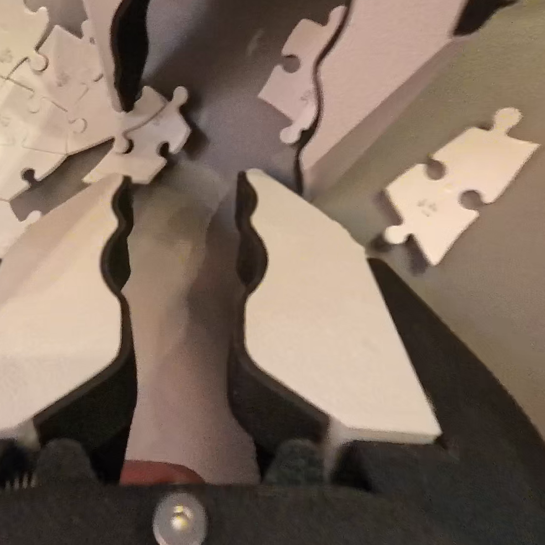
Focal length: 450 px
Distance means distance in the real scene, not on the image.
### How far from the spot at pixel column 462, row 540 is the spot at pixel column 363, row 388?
2.0 cm

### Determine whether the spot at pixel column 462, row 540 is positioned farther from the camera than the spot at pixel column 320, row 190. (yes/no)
no

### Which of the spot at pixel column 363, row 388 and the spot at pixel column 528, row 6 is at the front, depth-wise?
the spot at pixel column 363, row 388

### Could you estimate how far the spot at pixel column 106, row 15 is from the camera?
9.9 cm

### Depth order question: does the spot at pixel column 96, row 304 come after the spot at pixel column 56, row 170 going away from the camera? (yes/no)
no

